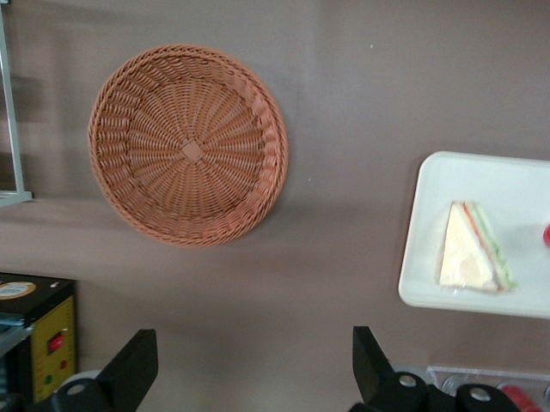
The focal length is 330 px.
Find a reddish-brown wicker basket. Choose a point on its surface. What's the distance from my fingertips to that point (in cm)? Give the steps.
Where the fingertips would meet: pixel (252, 317), depth ≈ 16.3 cm
Reddish-brown wicker basket: pixel (187, 132), depth ≈ 52.2 cm
Ahead = object depth − fingertip depth = 52.2 − 16.3 = 35.9 cm
Right of the fingertips ≈ -12.9 cm
Down from the fingertips ≈ -17.5 cm
Total distance = √(ahead² + right² + down²) = √(35.9² + (-12.9)² + (-17.5)²) = 42.0 cm
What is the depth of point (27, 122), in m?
0.538
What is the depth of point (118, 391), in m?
0.113
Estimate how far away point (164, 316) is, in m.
0.604
